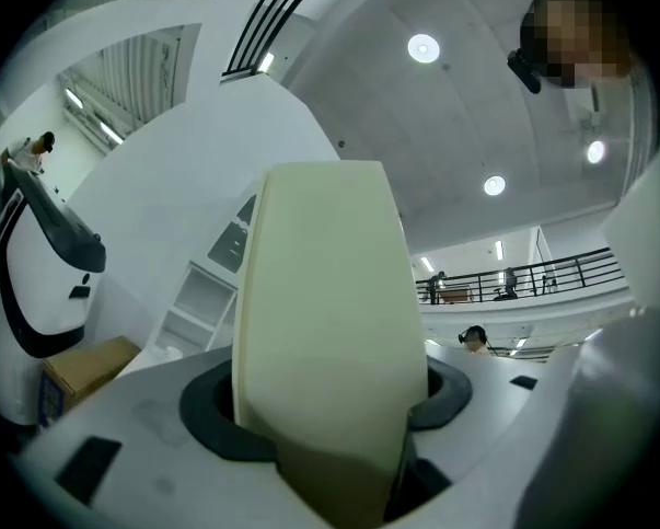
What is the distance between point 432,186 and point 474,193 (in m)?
1.41

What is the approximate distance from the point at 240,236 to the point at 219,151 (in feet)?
2.67

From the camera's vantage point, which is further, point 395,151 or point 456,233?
point 456,233

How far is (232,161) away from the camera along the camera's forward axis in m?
1.04

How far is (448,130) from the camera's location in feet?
10.21

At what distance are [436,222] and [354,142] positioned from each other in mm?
3774

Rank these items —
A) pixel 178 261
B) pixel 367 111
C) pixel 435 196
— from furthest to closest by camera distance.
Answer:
pixel 435 196
pixel 367 111
pixel 178 261

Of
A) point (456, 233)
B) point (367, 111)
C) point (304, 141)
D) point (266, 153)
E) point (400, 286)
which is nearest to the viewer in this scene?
point (400, 286)

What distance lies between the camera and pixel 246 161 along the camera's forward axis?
112.3 cm

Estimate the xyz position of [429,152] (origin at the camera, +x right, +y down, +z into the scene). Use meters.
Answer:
(2.822, -3.110, 3.693)

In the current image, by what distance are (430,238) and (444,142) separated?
325.8cm

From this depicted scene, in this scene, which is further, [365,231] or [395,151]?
[395,151]

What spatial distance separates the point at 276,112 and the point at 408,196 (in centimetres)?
466.8

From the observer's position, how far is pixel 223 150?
3.270 ft

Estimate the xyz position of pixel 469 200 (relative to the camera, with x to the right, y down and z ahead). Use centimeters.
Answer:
(446.0, -198.7, 418.9)

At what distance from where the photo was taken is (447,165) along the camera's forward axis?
3.78 meters

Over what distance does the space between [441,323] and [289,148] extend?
6.44 m

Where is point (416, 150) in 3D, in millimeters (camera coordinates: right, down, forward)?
(2446, -3169, 3764)

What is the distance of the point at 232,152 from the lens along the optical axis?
1.04 m

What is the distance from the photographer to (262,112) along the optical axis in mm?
1258

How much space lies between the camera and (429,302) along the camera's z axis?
4.70m

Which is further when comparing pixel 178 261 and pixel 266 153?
pixel 266 153

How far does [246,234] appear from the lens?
0.86 metres
